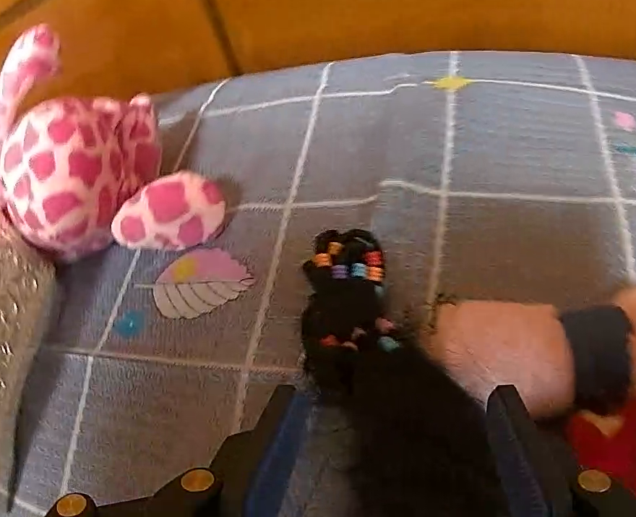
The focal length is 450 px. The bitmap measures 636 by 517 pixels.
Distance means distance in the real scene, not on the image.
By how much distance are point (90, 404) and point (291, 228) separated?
0.517 ft

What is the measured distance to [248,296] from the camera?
0.237 m

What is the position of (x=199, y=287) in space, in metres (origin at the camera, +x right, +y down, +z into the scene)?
(-0.069, 0.016, 0.250)

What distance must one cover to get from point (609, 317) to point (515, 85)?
20.4 cm

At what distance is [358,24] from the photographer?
0.346 meters

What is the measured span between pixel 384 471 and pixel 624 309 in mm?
111

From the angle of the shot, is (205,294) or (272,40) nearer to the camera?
(205,294)

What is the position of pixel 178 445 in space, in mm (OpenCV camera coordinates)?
(-71, 89, 196)

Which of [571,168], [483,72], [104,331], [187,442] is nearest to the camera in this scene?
[187,442]

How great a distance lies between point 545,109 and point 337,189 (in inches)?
5.92

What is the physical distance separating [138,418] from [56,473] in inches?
2.73

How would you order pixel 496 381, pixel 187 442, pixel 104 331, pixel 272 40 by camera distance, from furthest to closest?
pixel 272 40 → pixel 104 331 → pixel 187 442 → pixel 496 381

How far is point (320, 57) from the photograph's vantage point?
14.95 inches

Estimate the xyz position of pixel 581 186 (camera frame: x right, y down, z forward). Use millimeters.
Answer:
(147, -42, 218)

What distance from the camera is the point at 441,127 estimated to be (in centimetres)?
27.1

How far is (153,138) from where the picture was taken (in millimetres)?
291

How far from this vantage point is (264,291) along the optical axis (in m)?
0.236

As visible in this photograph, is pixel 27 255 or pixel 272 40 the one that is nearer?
pixel 27 255

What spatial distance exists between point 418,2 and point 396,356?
29.8 cm

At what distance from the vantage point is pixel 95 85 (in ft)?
1.444

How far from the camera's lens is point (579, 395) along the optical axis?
0.438 feet

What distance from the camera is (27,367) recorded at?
23.0 cm

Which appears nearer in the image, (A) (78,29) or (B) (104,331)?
(B) (104,331)
